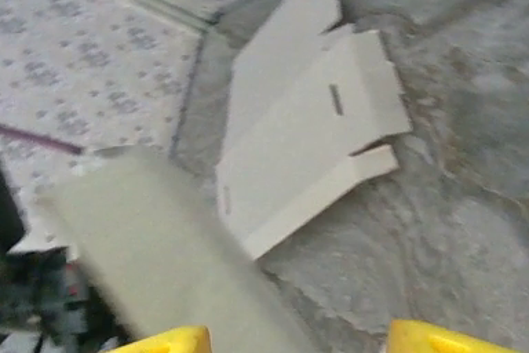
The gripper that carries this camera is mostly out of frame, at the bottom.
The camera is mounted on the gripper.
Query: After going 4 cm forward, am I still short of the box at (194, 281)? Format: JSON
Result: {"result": false}
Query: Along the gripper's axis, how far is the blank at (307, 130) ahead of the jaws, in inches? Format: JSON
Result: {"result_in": 16.4}
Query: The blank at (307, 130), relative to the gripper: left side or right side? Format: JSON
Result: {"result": "right"}
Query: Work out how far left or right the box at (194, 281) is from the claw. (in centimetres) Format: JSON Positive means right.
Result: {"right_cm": -2.3}
